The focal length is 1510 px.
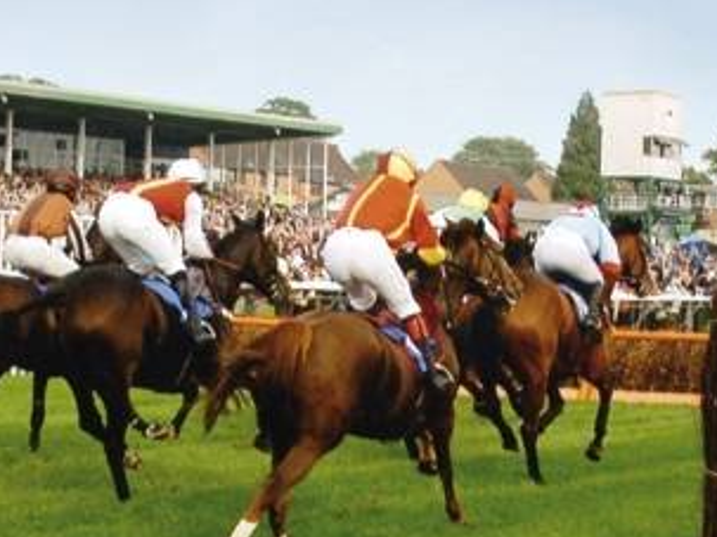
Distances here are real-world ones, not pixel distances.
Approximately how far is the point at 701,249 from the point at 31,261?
1121 inches

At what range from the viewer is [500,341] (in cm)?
1015

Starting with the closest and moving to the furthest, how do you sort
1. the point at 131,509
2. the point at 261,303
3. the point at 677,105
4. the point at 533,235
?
the point at 131,509 → the point at 533,235 → the point at 261,303 → the point at 677,105

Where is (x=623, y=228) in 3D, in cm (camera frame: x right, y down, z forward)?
(217, -33, 1226)

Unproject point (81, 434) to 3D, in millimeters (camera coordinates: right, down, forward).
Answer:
(-2078, 1247, 11628)

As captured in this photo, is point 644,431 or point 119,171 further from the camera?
point 119,171

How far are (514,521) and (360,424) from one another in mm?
1225

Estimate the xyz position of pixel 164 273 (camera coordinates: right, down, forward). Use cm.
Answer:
(-116, 3, 924)

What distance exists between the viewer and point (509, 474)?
10051mm

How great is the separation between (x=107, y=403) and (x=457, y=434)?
428cm

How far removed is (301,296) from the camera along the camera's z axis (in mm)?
21949

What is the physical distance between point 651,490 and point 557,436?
119 inches

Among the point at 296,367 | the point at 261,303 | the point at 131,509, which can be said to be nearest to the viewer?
the point at 296,367

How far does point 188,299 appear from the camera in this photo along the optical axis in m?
9.35

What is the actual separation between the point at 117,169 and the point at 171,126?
2967mm

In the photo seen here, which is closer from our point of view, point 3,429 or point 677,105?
point 3,429

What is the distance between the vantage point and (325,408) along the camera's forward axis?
275 inches

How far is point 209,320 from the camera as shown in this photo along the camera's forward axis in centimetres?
960

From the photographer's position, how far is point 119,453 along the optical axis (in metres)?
8.66

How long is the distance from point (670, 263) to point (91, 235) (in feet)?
81.2

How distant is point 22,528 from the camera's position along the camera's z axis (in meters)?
7.71

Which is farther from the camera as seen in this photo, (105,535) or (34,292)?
(34,292)

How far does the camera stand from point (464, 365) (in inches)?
410
